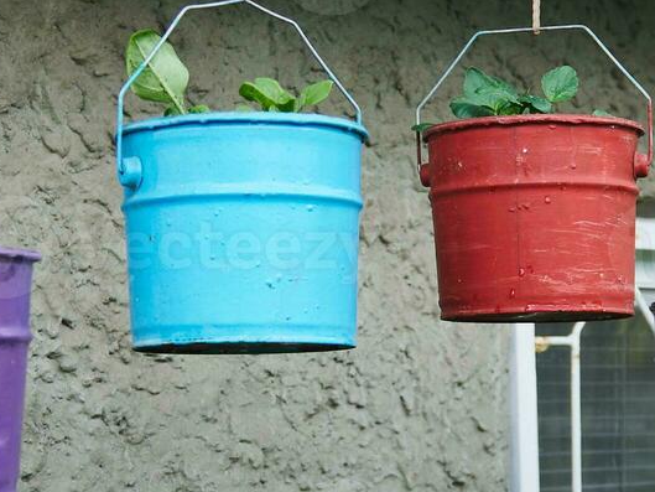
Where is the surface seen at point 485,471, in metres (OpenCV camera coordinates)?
(0.33, 0.47, 3.51)

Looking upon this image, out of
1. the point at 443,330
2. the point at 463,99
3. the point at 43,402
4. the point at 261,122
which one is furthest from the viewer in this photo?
the point at 443,330

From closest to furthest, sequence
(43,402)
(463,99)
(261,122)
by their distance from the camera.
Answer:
(261,122) < (463,99) < (43,402)

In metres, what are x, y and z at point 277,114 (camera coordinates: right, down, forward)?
(-0.06, -0.16, 2.09)

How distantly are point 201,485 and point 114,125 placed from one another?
67 centimetres

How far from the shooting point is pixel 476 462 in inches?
138

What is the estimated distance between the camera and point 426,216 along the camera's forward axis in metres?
3.46

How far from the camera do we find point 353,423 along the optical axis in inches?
130

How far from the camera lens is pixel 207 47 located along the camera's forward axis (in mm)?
3160

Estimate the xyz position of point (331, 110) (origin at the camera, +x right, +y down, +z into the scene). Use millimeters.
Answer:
(8, -268, 3373)

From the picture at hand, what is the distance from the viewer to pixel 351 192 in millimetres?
2167

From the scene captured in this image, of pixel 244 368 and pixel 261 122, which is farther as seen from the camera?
pixel 244 368

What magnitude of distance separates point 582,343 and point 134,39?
1956mm

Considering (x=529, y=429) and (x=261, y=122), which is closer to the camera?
(x=261, y=122)

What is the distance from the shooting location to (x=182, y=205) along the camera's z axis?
212 centimetres

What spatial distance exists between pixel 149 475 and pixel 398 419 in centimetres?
58

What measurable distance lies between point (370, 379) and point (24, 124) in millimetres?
874

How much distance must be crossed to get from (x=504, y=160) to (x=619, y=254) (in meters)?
0.21

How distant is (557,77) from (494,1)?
3.78 feet

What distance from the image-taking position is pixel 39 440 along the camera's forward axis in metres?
2.89

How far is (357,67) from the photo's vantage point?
3.36 metres

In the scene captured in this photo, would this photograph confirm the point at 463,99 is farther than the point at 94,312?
No

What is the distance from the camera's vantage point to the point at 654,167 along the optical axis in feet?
12.5
